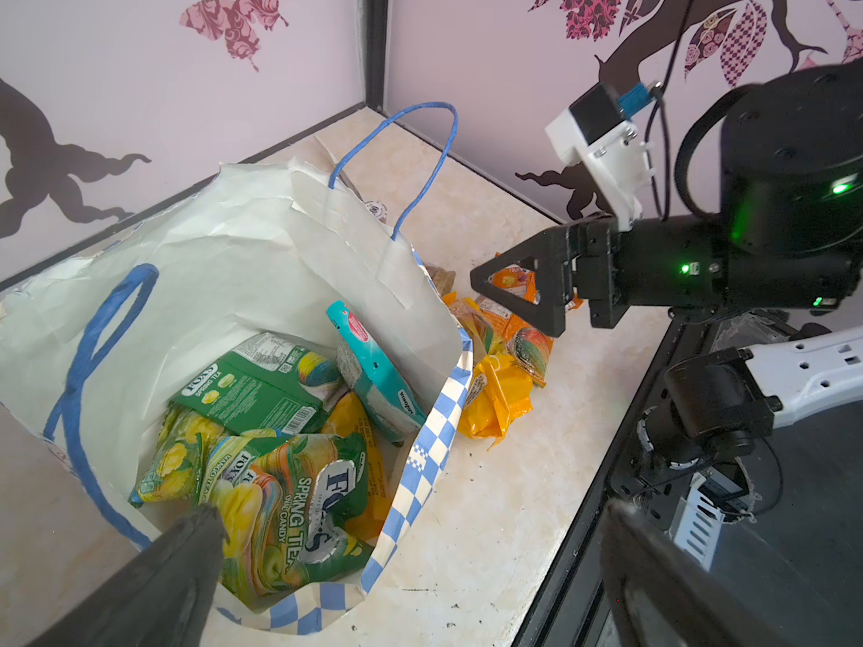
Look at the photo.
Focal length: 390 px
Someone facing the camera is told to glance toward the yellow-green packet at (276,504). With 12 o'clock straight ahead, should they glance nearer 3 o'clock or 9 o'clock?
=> 3 o'clock
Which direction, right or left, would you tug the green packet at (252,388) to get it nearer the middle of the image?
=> right
